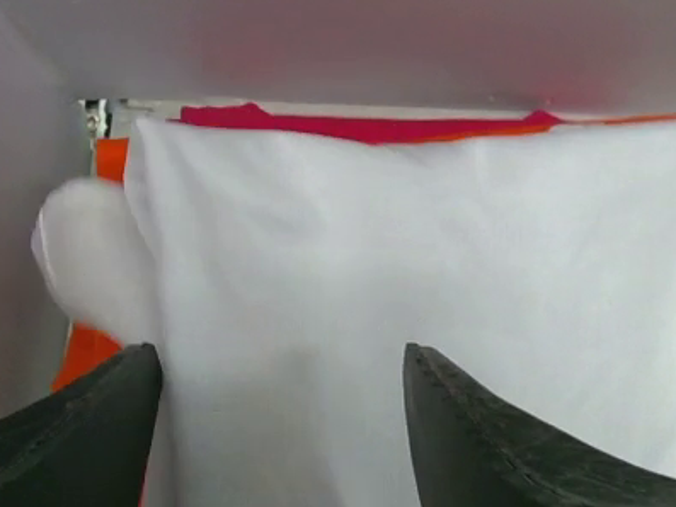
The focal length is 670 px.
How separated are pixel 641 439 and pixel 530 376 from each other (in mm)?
41

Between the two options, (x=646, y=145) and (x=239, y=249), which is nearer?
(x=239, y=249)

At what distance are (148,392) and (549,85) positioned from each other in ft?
0.797

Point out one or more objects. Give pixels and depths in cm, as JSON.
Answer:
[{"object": "white t-shirt", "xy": [472, 261], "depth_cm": 20.7}]

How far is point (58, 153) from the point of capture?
32.2 cm

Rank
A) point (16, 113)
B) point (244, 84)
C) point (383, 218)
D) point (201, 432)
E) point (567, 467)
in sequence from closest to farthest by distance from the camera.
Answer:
point (567, 467)
point (201, 432)
point (383, 218)
point (16, 113)
point (244, 84)

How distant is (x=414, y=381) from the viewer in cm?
13.0

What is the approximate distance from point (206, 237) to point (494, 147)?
9.8 cm

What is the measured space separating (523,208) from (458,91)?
0.119 metres

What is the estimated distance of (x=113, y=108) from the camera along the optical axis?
1.145 ft

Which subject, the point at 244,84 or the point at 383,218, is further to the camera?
the point at 244,84

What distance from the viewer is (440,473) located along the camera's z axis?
0.107 metres

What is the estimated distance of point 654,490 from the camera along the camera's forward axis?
6.8cm

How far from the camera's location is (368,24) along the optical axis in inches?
10.69

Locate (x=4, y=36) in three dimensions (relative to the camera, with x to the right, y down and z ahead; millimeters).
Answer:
(-136, -88, 267)

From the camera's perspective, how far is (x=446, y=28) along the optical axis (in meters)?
0.270

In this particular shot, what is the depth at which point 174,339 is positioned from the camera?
7.37 inches

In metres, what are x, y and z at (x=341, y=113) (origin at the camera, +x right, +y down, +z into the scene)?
(0.001, -0.070, 0.338)
